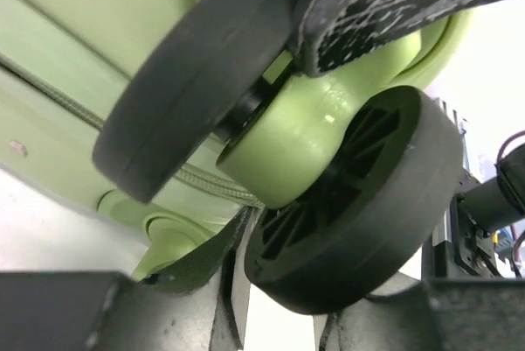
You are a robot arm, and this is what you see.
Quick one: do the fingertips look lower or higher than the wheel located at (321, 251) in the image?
higher
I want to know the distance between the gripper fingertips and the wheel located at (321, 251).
9.6 centimeters
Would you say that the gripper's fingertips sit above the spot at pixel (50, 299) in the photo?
yes
